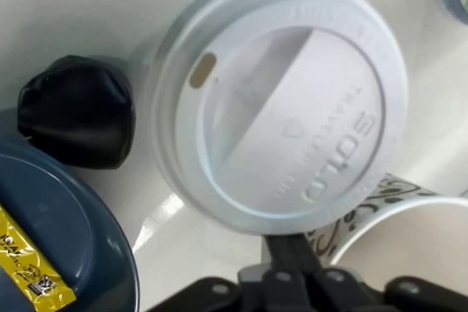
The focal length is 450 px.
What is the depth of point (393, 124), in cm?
14.7
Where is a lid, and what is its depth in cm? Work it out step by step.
Location: (279, 76)
Edges: (150, 112), (406, 98)
Span in the image = sqrt((406 - 150)**2 + (112 - 98)**2) = 256 px
Actual span ~ 8.2 cm
Distance = focal length * actual span / span in the image = 450 * 8.2 / 256 = 14.4 cm
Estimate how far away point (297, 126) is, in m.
0.144
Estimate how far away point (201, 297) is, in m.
0.116
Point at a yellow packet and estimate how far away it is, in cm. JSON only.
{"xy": [24, 262], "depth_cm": 27.0}
